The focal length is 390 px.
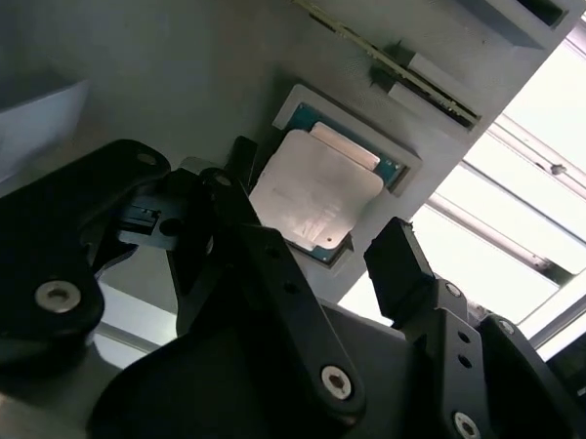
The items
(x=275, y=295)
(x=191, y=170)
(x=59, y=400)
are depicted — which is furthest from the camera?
(x=191, y=170)

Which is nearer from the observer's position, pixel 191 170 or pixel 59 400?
pixel 59 400

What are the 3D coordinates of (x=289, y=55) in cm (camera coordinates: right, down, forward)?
(-0.1, -6.0, 13.9)

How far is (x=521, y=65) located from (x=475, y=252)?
8.7cm

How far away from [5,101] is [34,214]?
65 mm

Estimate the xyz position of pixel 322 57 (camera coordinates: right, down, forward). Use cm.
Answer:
(1.1, -5.9, 13.9)

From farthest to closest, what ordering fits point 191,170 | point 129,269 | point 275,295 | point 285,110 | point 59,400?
1. point 129,269
2. point 285,110
3. point 191,170
4. point 275,295
5. point 59,400

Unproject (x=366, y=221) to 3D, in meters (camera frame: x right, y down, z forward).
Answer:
(0.033, 0.001, 0.171)

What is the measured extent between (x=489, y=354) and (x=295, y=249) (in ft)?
0.279

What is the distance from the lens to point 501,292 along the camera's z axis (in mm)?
200

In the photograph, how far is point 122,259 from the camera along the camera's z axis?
9.8 cm

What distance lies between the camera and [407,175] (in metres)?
0.149

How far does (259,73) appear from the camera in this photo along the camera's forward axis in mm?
143

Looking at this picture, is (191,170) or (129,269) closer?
(191,170)

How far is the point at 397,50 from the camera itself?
0.137m

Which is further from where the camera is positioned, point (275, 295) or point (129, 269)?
point (129, 269)

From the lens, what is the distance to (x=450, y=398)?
2.76 inches

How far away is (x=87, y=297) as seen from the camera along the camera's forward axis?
0.201ft

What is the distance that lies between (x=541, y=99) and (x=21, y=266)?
17.8cm

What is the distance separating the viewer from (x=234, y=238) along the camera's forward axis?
0.089 m

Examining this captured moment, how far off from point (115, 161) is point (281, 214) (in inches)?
2.83

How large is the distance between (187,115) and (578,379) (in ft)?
5.734

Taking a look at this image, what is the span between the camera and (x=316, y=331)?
70 mm
